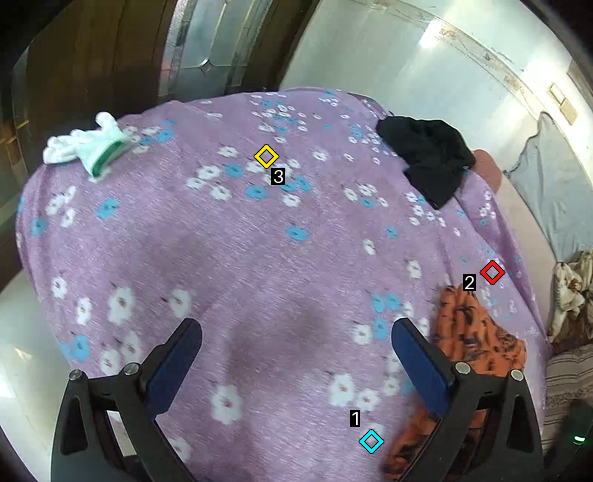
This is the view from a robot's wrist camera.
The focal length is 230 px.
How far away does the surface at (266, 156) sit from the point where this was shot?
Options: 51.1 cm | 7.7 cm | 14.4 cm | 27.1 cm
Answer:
27.1 cm
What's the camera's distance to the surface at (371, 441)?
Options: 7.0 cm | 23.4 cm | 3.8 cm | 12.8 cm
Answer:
12.8 cm
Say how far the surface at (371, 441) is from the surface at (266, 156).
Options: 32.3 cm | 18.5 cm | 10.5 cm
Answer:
32.3 cm
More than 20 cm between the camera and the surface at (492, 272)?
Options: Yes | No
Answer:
Yes
